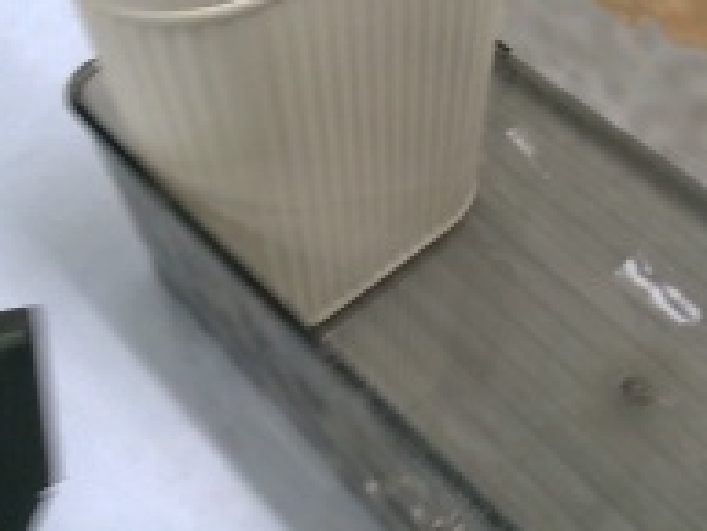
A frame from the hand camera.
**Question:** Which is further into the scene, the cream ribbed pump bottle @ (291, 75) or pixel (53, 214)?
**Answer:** Pixel (53, 214).

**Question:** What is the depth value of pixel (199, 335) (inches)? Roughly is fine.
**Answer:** Roughly 9 inches.

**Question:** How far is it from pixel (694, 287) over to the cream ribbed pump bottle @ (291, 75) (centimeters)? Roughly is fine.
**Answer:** Roughly 15 centimeters.

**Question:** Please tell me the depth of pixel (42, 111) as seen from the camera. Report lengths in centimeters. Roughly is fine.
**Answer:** Roughly 29 centimeters.

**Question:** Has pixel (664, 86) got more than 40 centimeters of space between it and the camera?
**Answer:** No.

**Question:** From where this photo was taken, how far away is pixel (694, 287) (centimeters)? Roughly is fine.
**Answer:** Roughly 24 centimeters.

